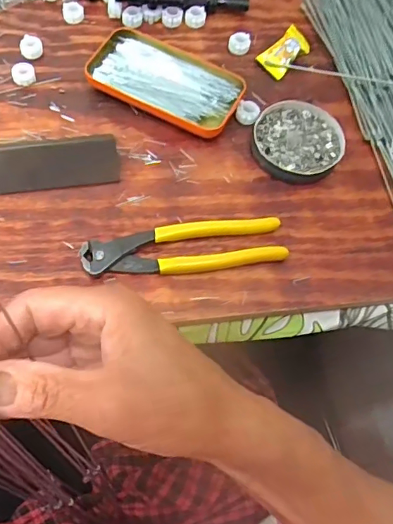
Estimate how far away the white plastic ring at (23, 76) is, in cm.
47.9
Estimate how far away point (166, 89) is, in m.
0.46
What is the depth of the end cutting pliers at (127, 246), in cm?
40.7
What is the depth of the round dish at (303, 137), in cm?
45.4
